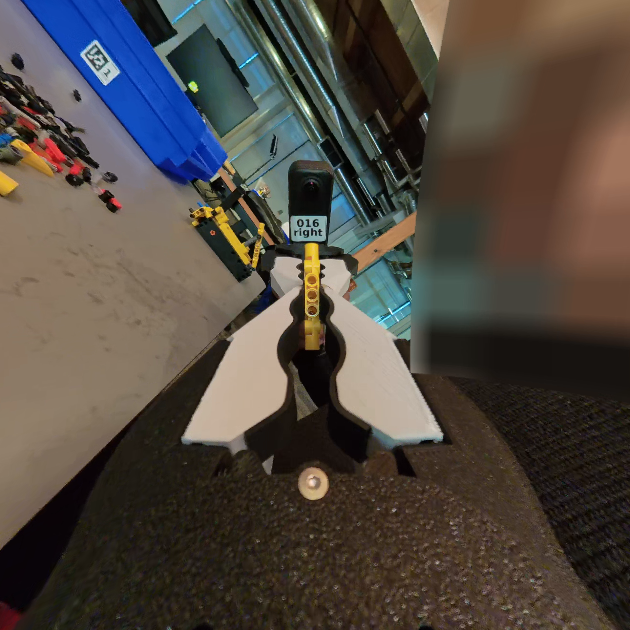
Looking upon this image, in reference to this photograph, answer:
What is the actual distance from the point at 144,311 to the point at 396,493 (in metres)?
0.183

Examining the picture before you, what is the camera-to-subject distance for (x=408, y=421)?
68mm

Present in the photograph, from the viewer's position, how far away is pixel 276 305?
0.115m

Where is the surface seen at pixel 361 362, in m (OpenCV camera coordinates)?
(0.015, 0.015, 0.086)

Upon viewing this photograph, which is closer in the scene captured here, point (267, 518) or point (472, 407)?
point (267, 518)

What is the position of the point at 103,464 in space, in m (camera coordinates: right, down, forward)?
(-0.084, 0.060, 0.105)

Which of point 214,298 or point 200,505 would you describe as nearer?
point 200,505

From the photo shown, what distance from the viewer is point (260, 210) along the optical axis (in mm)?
1612

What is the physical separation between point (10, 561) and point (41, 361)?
2.48 inches

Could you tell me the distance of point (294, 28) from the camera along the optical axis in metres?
4.130

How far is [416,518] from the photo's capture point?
4.7 cm

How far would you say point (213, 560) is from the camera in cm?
4.2

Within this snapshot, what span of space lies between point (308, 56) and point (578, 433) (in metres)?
5.917

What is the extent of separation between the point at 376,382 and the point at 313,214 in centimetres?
24.1

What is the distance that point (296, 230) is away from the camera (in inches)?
11.57

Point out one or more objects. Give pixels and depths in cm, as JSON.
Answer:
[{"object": "white printed label", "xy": [308, 227], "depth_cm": 29.2}, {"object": "grey table", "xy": [85, 289], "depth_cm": 14.3}, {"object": "square coded marker", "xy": [99, 62], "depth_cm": 36.4}, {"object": "blue bin", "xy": [136, 92], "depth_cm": 38.0}]

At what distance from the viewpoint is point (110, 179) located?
0.242m

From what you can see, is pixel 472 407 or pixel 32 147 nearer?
pixel 472 407
